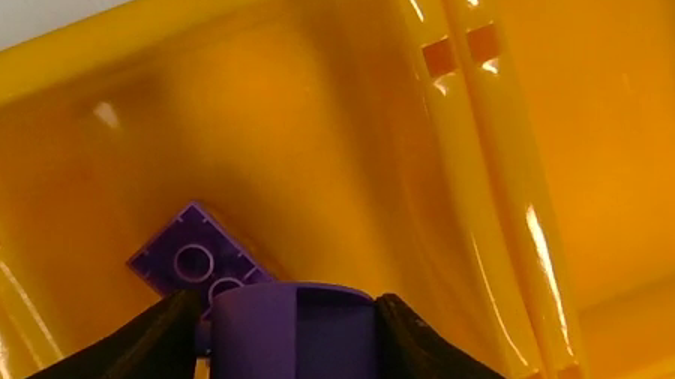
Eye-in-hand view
- How big is the sideways gap from the hand to the purple lego at column 191, row 255, and which way? (Unit: meters) A rough figure will do.
- left by 0.03 m
- Ignoring left-right and up-down, how far ahead of the fingers along the gripper's axis is the purple lego at column 191, row 255? (Unit: meters) A rough figure will do.
- 0.04 m
